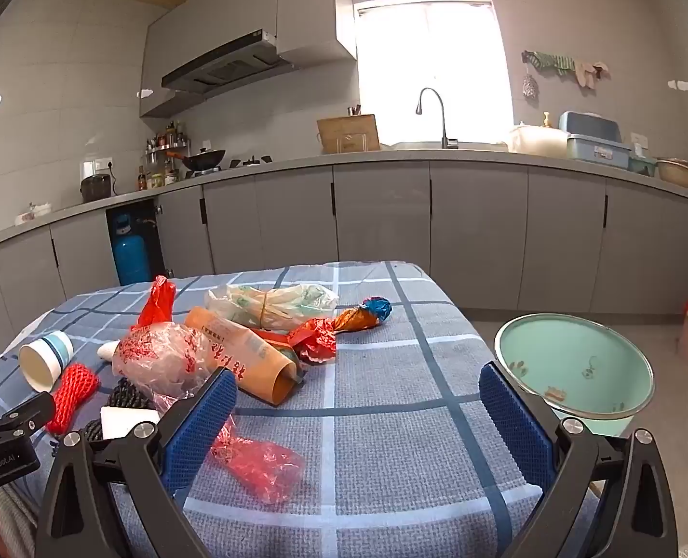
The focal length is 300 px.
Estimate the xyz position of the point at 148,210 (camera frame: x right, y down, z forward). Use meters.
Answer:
(-1.374, -0.481, 1.722)

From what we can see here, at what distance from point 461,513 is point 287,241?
4.678 feet

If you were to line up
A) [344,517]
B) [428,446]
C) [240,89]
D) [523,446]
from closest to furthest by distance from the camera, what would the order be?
1. [523,446]
2. [344,517]
3. [428,446]
4. [240,89]

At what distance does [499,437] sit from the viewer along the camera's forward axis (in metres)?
0.180

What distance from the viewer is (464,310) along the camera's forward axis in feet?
4.271

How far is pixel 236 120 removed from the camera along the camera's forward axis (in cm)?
192.6

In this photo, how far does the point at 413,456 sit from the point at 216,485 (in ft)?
0.474

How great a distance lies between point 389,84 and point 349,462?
6.322 feet

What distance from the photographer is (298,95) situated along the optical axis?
1.733m

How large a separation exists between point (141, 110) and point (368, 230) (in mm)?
2256

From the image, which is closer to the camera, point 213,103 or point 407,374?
point 407,374

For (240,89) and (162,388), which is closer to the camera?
(162,388)

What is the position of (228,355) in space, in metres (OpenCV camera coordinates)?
(-0.122, 0.079, 0.289)

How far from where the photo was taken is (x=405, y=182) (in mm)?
1196

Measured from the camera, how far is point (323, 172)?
1294 mm

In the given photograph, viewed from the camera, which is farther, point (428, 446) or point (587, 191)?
point (587, 191)

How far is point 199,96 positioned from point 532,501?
8.738 feet

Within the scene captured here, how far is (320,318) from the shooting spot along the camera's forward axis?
0.351 m

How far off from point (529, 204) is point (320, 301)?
1101mm

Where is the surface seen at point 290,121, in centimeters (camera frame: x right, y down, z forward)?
(-36.9, -107.4, 181.1)

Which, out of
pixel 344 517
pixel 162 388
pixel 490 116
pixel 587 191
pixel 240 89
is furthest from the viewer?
pixel 240 89

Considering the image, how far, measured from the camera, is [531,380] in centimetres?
37.5

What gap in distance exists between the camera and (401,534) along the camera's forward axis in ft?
0.405
